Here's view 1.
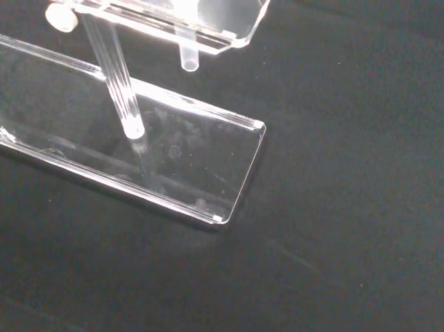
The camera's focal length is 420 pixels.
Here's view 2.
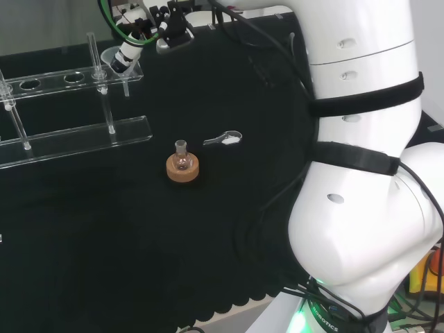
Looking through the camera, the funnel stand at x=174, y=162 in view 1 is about 0.341 metres away.
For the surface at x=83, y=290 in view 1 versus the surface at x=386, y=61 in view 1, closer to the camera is the surface at x=83, y=290 in view 1.
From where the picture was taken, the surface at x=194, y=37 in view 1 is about 0.170 metres away.
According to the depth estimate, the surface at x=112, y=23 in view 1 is 0.244 metres from the camera.
